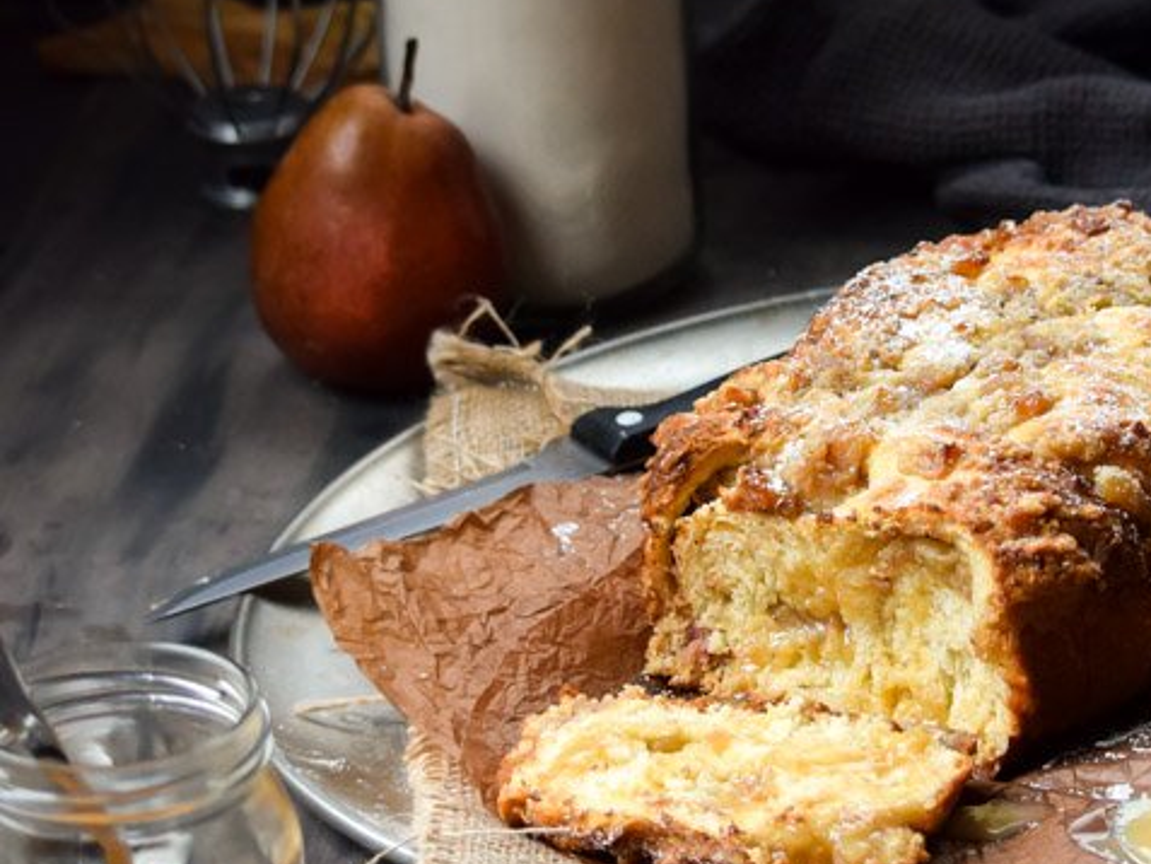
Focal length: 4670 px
Give me the depth of the spot at pixel x=1007, y=334. In inches, please. Use a full sentence.
Answer: Along the camera's viewing axis, the spot at pixel x=1007, y=334 is 45.1 inches out.
How far is the knife at x=428, y=510 from the babka loaf at x=1012, y=476? In inches, please. Use a full sentence.
Answer: Measured point to point, the knife at x=428, y=510 and the babka loaf at x=1012, y=476 are 6.5 inches apart.
What depth does the camera see the knife at x=428, y=510 at? In inches, please. Use a full sentence.
Answer: Seen from the camera, the knife at x=428, y=510 lies at a depth of 46.1 inches.
Can you measure the spot at pixel x=1007, y=334 to the spot at pixel x=826, y=394? In inches, please. Use a full sentence.
Answer: The vector from the spot at pixel x=1007, y=334 to the spot at pixel x=826, y=394 has a length of 1.9 inches.
Can you see whether the babka loaf at x=1012, y=476 or the spot at pixel x=367, y=155 is farther from the camera? Use a full sentence.
Answer: For the babka loaf at x=1012, y=476 versus the spot at pixel x=367, y=155, the deeper object is the spot at pixel x=367, y=155.
